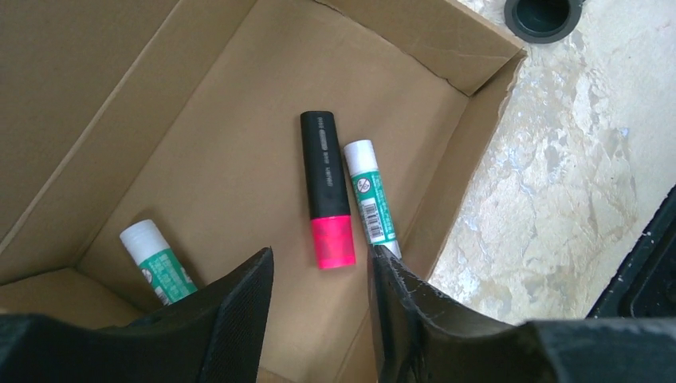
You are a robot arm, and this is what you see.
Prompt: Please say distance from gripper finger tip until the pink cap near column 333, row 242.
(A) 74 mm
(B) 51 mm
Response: A

